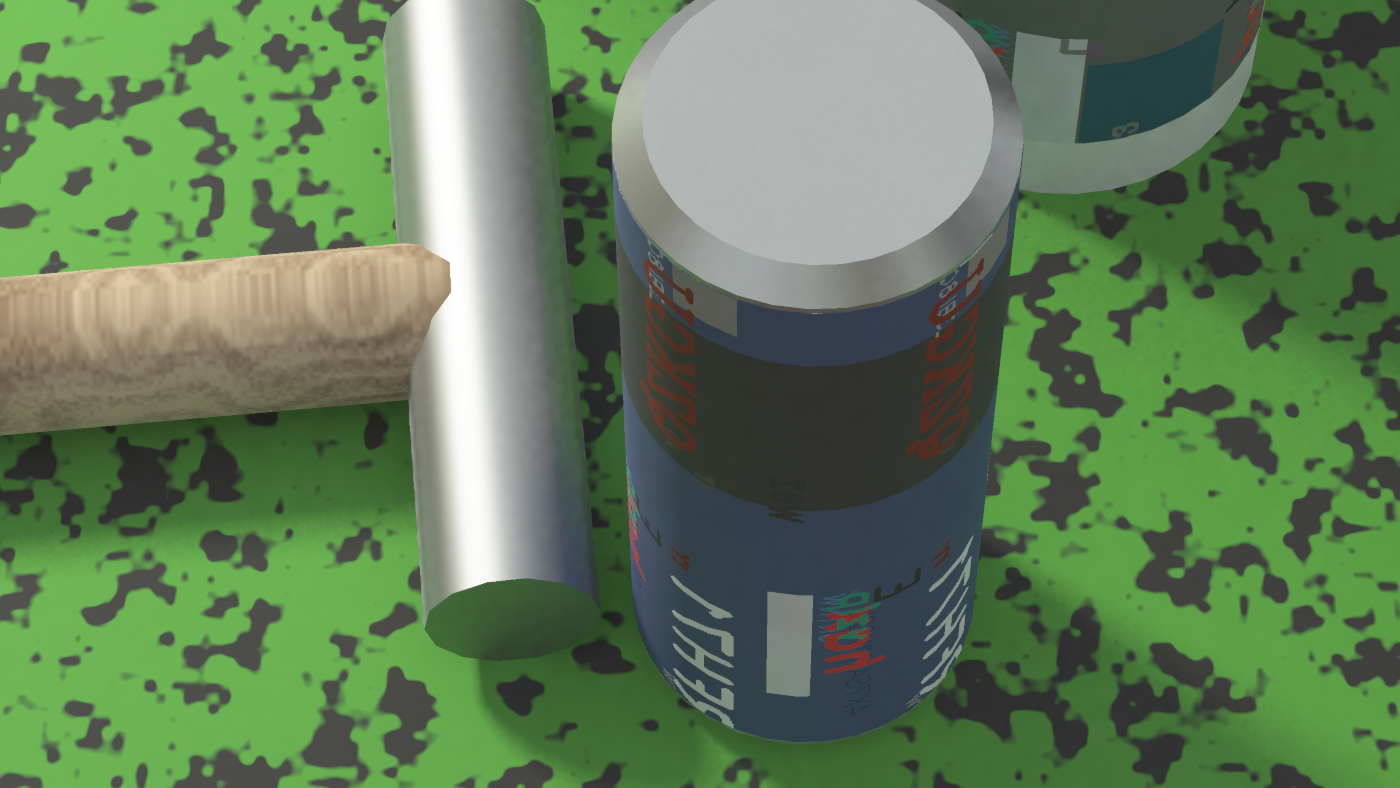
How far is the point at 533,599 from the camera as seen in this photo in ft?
2.02

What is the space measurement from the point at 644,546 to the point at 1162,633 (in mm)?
89

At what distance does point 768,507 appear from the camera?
1.824 ft

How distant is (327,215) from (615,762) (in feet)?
0.36

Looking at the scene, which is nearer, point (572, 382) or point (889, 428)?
point (889, 428)

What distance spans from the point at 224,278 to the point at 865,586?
12.4cm

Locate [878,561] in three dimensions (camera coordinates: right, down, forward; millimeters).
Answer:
(25, 24, 572)

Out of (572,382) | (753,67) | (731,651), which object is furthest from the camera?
(572,382)

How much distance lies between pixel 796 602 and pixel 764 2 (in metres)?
0.10

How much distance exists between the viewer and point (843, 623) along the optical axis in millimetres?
585

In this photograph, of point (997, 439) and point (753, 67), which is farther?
point (997, 439)

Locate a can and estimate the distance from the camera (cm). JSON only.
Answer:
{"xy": [810, 350], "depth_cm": 51.9}

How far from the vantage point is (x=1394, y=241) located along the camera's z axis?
669 mm

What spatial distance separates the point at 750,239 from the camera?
0.51 m

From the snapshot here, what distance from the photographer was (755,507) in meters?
0.56

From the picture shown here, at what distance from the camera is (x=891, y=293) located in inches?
20.12

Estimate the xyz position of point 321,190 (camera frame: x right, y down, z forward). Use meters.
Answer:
(-0.063, -0.034, 0.676)

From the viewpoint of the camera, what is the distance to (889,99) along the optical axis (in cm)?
52.2
